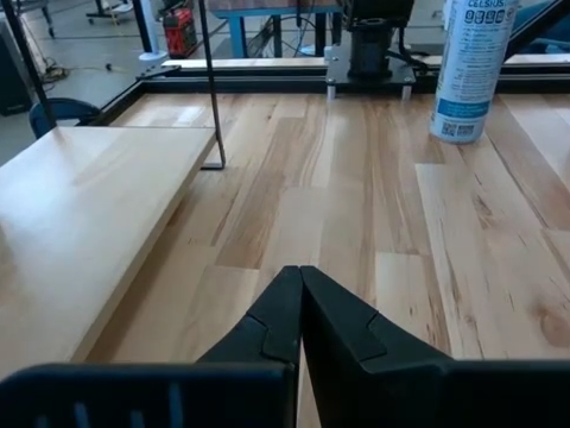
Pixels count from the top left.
(1) i need the depth for point (251, 250)
In centimetres, please. Just the number.
Solution: 31.7
(2) Which one is more in the foreground, point (350, 89) or point (17, 111)?
Solution: point (350, 89)
(3) what is distance of point (126, 308) to the camera
In centimetres, please. Just the number.
Solution: 27.2
(4) Estimate the distance that separates point (350, 89) and point (126, 308). In centimetres, please. Just the number.
Solution: 44.4
(5) Need depth of point (368, 253) from the camera. In centimetres, please. Just the number.
Solution: 30.8
(6) I'd like the distance from the camera to point (268, 146). In centimetres, please. Just the number.
Solution: 46.2
